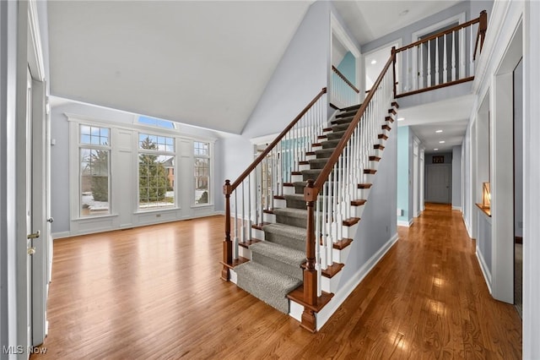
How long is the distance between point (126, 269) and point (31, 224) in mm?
1623

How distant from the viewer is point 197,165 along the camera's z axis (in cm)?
698

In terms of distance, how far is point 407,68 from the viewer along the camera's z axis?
4.67 meters

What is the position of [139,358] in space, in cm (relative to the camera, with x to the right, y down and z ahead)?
(-90, 123, 153)

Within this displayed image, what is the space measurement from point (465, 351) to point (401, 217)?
439cm

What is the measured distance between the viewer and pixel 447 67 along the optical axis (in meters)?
5.07

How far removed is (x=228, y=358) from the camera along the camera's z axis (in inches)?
60.3

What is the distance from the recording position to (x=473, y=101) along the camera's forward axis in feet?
12.0

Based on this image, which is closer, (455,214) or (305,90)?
(305,90)

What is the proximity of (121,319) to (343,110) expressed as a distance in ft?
15.5

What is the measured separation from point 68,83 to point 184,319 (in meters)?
4.06

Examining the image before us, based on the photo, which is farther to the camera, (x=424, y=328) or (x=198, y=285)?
(x=198, y=285)

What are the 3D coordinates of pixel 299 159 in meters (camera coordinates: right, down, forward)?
(0.52, -0.36, 3.90)

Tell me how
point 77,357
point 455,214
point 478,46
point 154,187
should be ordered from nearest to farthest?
point 77,357, point 478,46, point 154,187, point 455,214

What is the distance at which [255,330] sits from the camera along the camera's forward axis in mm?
1810

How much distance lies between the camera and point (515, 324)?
1.85 meters

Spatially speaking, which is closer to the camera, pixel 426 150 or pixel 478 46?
pixel 478 46

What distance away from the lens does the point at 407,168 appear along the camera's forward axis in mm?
5520

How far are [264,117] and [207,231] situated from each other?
123 inches

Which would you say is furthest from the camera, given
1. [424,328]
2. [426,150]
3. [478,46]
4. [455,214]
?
[426,150]

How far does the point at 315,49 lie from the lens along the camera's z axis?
176 inches

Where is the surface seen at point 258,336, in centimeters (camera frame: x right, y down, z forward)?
(-9, 122, 174)

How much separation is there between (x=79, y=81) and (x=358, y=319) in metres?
5.07
